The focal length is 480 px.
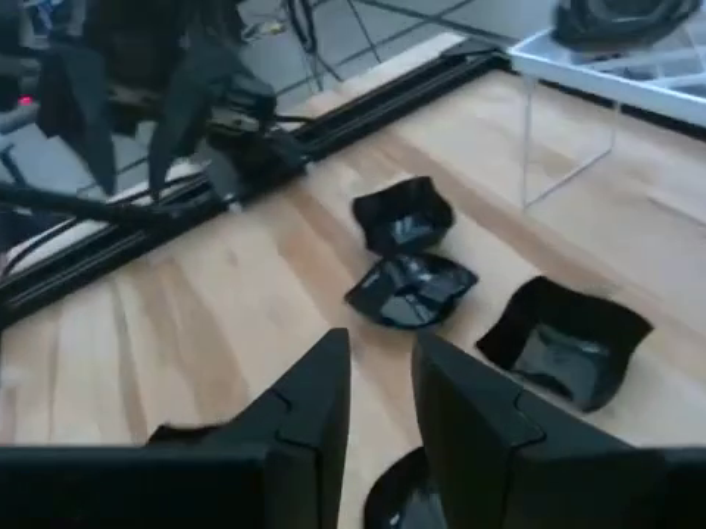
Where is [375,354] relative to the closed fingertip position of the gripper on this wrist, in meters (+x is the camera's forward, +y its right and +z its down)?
(0.277, 0.012, 0.054)

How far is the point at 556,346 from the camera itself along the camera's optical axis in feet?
1.13

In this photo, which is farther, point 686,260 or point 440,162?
point 440,162

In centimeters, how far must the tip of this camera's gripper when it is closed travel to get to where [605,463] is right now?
6.9

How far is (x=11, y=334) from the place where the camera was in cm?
54.4

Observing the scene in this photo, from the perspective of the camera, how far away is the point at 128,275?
1.823ft

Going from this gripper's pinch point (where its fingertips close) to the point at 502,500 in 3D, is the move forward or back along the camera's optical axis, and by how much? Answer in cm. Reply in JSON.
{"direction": "back", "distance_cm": 4.6}

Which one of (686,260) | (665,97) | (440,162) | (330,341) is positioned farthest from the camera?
(440,162)

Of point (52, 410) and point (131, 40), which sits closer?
point (131, 40)

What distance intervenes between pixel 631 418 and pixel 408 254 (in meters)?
0.20

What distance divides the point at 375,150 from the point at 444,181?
11.6cm

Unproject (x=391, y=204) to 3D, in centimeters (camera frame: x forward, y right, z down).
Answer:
(46.7, 3.7, -5.8)

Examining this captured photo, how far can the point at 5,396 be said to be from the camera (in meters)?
0.47

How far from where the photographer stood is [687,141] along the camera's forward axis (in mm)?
458

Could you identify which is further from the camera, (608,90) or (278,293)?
(278,293)

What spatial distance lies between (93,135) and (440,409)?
0.26m

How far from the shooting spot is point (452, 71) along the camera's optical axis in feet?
2.13

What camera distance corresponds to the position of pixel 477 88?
62.6 cm

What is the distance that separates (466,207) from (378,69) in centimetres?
36.4

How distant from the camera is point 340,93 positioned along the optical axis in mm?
718

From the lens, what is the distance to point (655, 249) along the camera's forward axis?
38.6cm

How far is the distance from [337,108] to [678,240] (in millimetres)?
441

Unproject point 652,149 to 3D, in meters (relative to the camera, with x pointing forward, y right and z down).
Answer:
(0.464, 0.285, -0.110)

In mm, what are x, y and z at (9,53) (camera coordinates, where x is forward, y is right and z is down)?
(247, -185, -114)

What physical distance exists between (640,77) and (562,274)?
15.3 cm

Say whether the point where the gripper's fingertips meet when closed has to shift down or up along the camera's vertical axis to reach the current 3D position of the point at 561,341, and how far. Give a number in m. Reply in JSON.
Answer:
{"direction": "down", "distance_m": 0.036}

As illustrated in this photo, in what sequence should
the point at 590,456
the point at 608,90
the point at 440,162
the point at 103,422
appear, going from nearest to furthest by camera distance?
the point at 590,456
the point at 608,90
the point at 103,422
the point at 440,162
